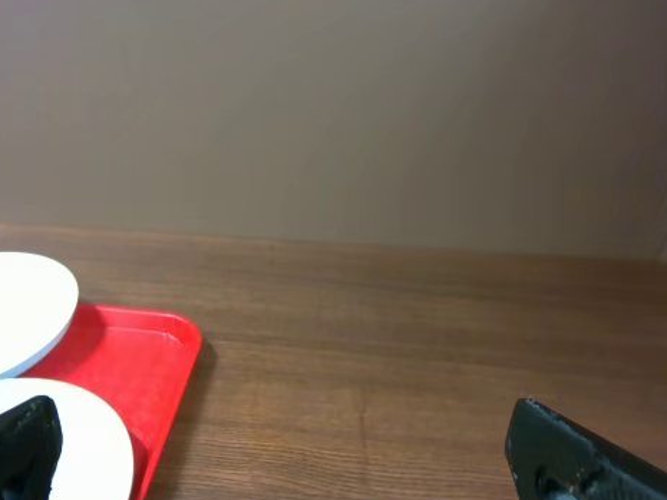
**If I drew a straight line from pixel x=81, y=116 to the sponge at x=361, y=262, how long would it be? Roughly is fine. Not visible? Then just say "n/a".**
n/a

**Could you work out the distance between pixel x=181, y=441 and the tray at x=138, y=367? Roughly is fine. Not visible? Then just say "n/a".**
86 millimetres

